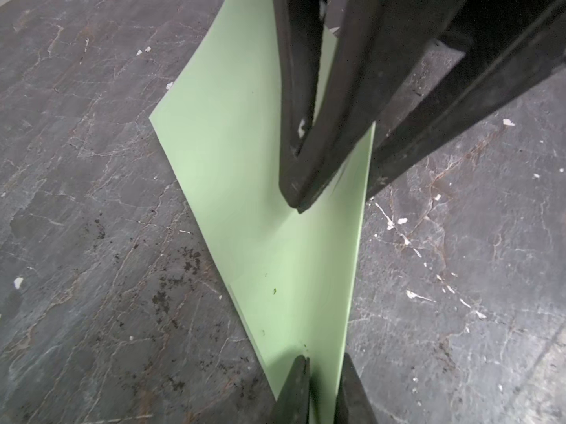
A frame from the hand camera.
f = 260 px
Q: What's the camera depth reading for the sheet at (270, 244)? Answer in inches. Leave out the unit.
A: 4.9
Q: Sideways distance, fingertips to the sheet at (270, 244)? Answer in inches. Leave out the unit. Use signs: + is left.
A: +0.9
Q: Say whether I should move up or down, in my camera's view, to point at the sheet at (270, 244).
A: up
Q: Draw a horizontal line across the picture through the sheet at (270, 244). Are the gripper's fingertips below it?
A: yes
